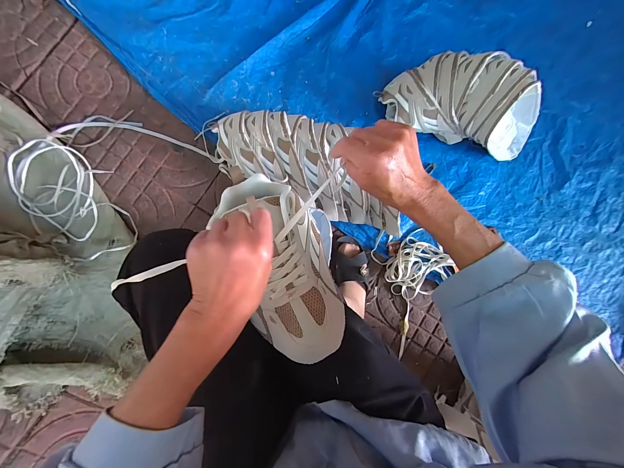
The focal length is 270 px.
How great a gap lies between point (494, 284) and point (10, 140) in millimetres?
992

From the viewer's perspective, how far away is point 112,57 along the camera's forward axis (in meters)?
0.683

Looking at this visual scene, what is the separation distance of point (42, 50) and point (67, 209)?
421 mm

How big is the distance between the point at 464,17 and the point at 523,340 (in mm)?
951

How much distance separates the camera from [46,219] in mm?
629

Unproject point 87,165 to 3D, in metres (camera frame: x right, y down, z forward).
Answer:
(-0.544, -0.166, 0.648)

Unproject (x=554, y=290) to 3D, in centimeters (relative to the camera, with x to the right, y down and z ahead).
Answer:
(22.3, 5.2, 24.5)

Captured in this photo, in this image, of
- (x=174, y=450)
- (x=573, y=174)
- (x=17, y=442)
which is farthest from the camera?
(x=573, y=174)

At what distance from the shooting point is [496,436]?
265 millimetres

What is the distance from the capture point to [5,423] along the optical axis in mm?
559

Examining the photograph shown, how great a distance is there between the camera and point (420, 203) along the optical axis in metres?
0.273

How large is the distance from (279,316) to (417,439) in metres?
0.206

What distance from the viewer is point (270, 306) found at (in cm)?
32.9

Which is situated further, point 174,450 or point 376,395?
point 376,395

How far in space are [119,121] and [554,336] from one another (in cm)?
91.1

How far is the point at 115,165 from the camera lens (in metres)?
0.671

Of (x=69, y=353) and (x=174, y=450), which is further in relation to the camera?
(x=69, y=353)

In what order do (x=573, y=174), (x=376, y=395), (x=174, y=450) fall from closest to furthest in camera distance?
(x=174, y=450) < (x=376, y=395) < (x=573, y=174)

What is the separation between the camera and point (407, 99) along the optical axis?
0.631 metres

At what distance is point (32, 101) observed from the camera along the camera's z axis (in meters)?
0.657

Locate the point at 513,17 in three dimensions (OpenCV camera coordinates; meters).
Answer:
(0.598, -0.645, 0.793)

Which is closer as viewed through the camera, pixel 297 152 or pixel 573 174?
pixel 297 152

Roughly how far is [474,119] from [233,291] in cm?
67.7
